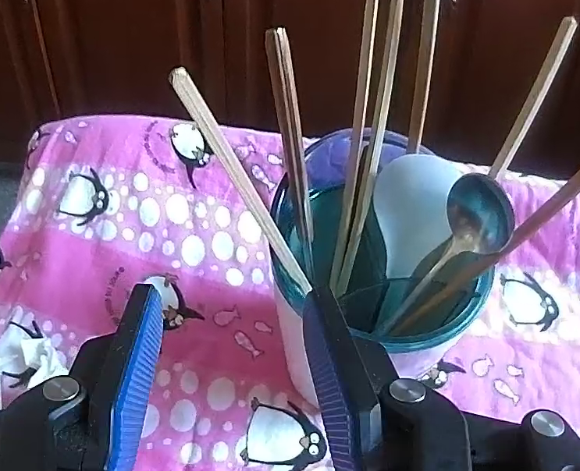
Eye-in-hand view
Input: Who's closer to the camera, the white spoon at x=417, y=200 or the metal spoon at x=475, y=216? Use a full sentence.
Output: Between the white spoon at x=417, y=200 and the metal spoon at x=475, y=216, the lens is nearest to the metal spoon.
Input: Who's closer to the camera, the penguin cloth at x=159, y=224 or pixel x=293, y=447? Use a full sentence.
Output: Between the penguin cloth at x=159, y=224 and pixel x=293, y=447, the lens is nearest to pixel x=293, y=447.
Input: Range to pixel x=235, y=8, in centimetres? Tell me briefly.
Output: The camera is separated from pixel x=235, y=8 by 83 centimetres.
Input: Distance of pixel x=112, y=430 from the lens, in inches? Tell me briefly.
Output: Pixel x=112, y=430 is at a depth of 3 inches.
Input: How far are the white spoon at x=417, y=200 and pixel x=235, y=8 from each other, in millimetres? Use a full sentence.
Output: From the white spoon at x=417, y=200 to pixel x=235, y=8 it is 714 millimetres.
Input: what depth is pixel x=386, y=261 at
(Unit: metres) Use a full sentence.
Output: From where the picture was taken, pixel x=386, y=261 is about 0.28 metres away.
